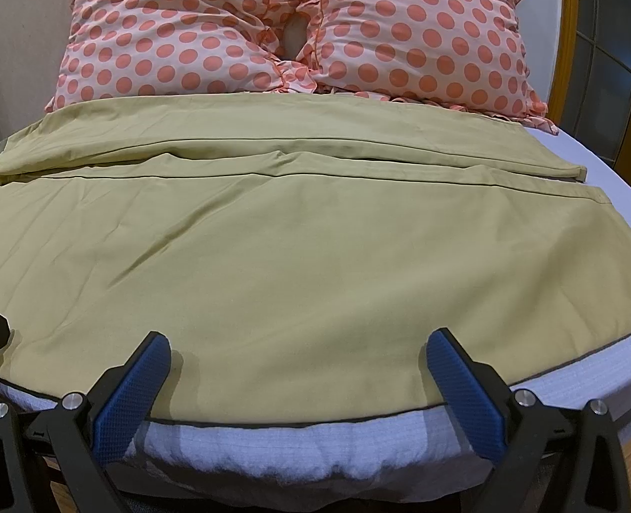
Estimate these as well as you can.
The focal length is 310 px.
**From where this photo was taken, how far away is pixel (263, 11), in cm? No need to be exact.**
about 41 cm

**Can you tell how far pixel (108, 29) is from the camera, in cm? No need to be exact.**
about 33 cm

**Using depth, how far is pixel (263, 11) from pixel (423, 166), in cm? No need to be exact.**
about 44 cm

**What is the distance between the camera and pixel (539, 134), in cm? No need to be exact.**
about 38 cm

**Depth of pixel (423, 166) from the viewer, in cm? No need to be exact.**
about 23 cm

